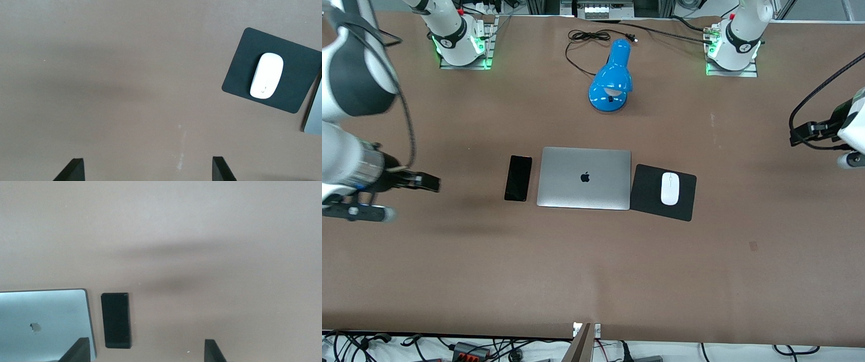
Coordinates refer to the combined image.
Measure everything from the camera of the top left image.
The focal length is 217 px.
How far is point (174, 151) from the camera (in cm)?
58.5
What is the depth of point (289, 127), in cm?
55.7
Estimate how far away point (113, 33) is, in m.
0.510
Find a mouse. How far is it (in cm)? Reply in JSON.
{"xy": [266, 75], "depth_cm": 49.9}
